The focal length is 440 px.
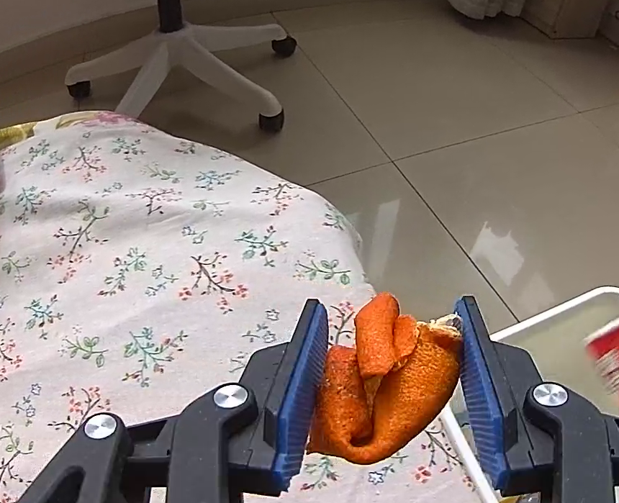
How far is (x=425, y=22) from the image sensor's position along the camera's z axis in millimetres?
1219

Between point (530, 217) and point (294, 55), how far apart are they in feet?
2.327

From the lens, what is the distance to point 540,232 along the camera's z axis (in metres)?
0.723

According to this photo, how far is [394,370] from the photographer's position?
0.106 m

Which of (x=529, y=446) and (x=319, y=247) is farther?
(x=319, y=247)

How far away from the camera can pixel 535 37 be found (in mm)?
1236

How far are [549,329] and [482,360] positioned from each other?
0.292 m

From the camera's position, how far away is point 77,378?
11.53 inches

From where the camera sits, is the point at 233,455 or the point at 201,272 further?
the point at 201,272

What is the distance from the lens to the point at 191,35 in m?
0.830

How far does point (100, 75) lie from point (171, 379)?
33.74 inches

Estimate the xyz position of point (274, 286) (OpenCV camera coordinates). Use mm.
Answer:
(-27, 27, 344)

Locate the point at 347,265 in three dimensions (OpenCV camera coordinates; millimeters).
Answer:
(30, 11, 357)

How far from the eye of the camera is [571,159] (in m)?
0.852

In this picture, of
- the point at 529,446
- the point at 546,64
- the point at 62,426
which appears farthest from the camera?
the point at 546,64

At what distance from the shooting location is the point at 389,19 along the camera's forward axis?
121.9 cm

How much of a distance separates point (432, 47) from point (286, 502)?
46.96 inches

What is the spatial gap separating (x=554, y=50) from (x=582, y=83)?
194 millimetres

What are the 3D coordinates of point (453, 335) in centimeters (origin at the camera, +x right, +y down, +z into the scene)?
(3.6, 2.2, 11.0)

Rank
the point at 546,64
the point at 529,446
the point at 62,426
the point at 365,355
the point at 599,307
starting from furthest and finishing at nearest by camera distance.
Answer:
the point at 546,64 → the point at 599,307 → the point at 62,426 → the point at 365,355 → the point at 529,446

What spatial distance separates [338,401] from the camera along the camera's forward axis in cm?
10.5

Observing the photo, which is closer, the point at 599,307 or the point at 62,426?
the point at 62,426

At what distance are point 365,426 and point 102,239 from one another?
339 millimetres
